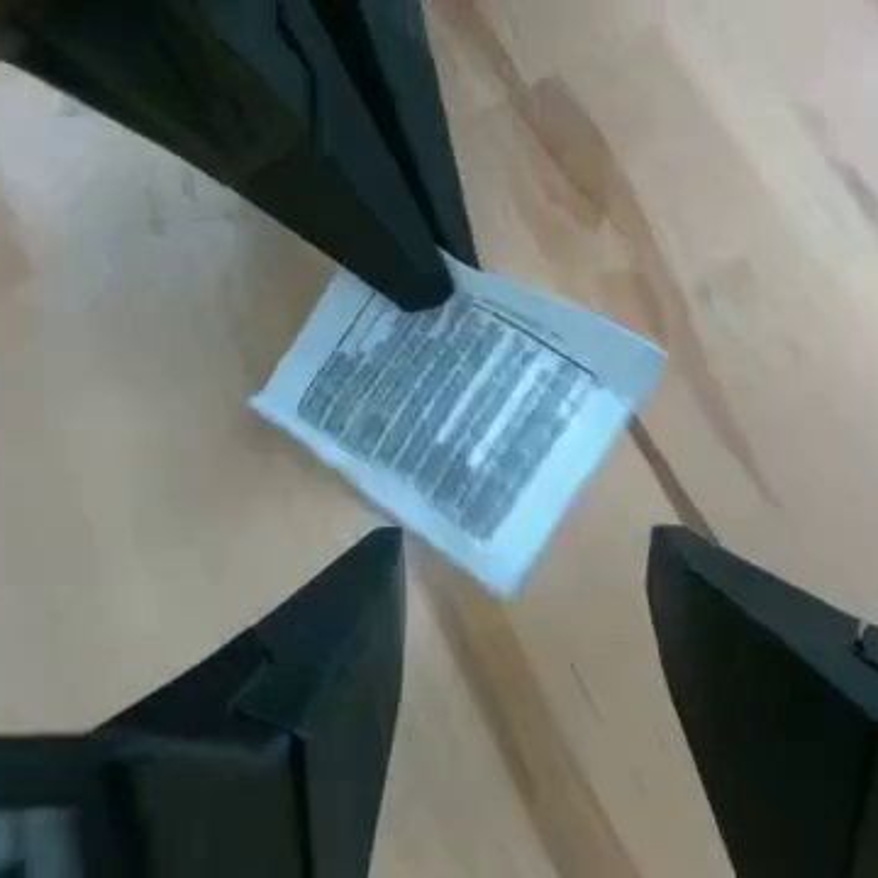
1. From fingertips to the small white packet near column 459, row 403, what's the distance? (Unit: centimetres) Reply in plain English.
Measured at the fingertips, my distance to the small white packet near column 459, row 403 is 3.9 cm.
